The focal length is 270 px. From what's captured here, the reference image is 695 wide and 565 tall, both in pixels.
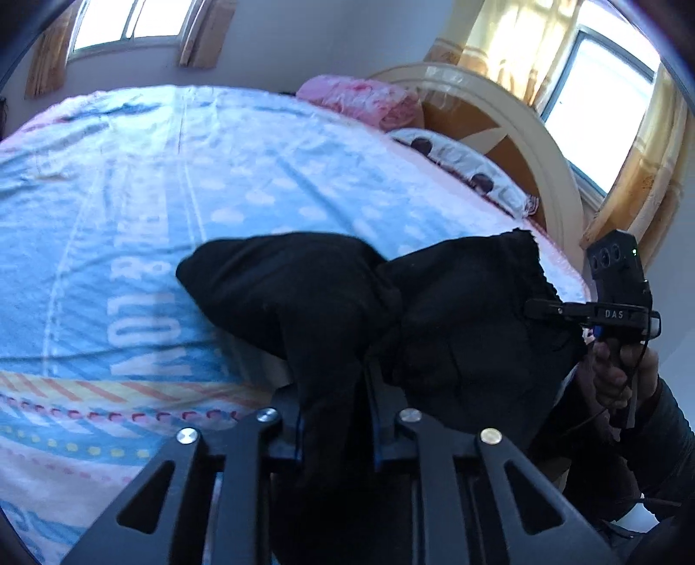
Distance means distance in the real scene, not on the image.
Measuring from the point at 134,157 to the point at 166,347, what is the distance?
29.5cm

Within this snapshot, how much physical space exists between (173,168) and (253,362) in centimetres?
26.2

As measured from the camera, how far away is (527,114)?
0.745 metres

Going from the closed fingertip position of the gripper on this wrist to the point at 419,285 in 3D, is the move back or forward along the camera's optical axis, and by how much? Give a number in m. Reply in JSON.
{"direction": "forward", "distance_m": 0.038}

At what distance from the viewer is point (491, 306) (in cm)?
17.8

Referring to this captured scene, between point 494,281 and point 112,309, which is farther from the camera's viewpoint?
point 494,281

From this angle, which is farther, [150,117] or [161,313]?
[150,117]

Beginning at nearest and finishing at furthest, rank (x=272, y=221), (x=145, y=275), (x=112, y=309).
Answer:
(x=112, y=309) < (x=145, y=275) < (x=272, y=221)

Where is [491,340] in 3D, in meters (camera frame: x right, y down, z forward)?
(0.110, 0.031, 0.169)

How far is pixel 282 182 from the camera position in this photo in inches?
11.61

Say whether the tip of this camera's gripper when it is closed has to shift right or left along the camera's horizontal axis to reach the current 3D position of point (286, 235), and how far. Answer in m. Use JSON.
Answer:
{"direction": "left", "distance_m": 0.029}

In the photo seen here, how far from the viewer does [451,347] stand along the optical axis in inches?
6.11

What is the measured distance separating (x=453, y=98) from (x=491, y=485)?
154.4 cm

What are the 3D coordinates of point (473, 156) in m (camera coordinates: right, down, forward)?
(0.480, -0.507, 0.773)

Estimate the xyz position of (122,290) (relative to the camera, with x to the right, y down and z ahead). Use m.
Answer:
(-0.137, -0.004, 0.126)

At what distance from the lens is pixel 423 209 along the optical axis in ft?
1.276

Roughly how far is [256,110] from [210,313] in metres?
0.717

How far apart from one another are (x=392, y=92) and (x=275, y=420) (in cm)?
138.8

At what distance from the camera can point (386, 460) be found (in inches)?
2.50

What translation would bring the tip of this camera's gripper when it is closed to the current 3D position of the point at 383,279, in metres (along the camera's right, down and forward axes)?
(0.026, -0.045, 0.024)

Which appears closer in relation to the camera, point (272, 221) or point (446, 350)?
point (446, 350)

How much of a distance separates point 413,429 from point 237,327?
92 mm

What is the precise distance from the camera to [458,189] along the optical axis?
0.684 m

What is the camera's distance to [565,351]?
17.7cm

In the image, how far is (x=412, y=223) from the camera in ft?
1.104

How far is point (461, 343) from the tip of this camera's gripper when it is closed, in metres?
0.084

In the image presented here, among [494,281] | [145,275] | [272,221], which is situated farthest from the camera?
[272,221]
